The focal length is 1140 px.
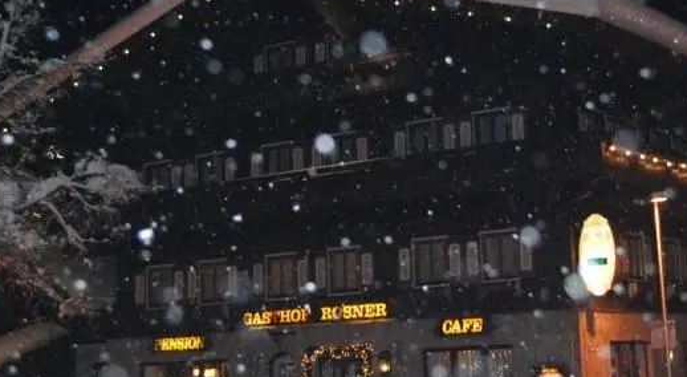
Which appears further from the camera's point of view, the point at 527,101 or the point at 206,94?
the point at 206,94

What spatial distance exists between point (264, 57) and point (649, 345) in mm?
15484

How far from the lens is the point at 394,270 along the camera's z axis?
34706 mm

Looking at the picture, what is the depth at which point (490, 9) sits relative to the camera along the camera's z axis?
1201 inches

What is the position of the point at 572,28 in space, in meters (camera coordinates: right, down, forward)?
(6.00, -4.19, 29.64)

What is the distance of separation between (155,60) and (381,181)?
1001 cm

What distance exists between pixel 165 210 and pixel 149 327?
14.0ft

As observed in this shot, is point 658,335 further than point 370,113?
No

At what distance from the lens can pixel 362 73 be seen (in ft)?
116

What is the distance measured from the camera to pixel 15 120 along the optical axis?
2732cm

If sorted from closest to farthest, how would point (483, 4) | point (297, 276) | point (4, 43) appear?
point (4, 43) → point (483, 4) → point (297, 276)

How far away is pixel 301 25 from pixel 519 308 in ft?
38.9

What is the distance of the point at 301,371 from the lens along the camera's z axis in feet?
121

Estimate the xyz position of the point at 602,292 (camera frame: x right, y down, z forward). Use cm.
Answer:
(701, 282, 3075)

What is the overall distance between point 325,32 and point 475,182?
7770 mm

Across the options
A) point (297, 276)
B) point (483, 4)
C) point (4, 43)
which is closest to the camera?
point (4, 43)

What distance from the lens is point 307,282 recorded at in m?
36.7

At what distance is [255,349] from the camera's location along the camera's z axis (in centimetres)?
3800

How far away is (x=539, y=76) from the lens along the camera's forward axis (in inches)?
1259

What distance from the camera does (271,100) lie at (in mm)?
37237

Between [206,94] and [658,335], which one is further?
[206,94]

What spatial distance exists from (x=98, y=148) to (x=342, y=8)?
12.2 metres

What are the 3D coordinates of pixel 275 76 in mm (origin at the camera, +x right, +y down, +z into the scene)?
(-2222, -3650, 37234)
